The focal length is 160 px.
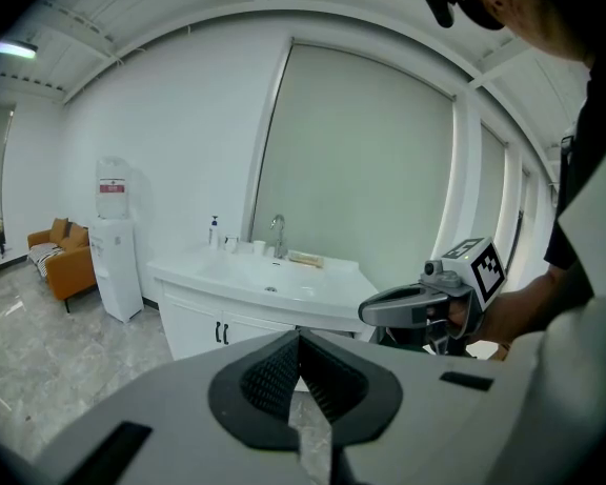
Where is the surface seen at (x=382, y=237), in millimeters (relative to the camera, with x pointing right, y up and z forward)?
(616, 44, 1169)

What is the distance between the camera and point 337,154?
3.426 ft

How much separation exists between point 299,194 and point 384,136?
80.4 centimetres

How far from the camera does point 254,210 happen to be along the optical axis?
1100mm

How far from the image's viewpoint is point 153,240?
951mm

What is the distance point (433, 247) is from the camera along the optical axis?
1.20 m

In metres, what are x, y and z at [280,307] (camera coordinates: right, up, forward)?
(-0.077, -0.226, 0.520)

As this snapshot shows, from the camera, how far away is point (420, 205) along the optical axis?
3.707 feet

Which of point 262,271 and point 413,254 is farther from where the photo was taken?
point 413,254

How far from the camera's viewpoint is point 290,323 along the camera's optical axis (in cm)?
57.3

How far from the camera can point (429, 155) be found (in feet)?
3.45

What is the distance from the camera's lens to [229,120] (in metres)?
0.82

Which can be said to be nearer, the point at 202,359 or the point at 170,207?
the point at 202,359

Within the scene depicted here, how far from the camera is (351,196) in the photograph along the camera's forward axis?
43.47 inches

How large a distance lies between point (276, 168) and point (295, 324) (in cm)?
97.5

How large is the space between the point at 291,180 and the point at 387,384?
1.14 metres

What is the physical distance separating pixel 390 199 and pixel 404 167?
0.29 m

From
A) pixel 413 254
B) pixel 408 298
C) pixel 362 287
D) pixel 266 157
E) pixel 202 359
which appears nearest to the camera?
pixel 202 359

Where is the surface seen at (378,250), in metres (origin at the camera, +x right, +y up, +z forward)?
(0.592, -0.063, 1.189)

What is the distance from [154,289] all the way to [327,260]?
1.48m

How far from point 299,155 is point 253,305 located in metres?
0.99

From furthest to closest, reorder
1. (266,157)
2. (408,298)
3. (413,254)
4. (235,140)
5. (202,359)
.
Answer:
1. (413,254)
2. (266,157)
3. (235,140)
4. (408,298)
5. (202,359)

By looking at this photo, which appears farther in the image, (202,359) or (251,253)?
(251,253)
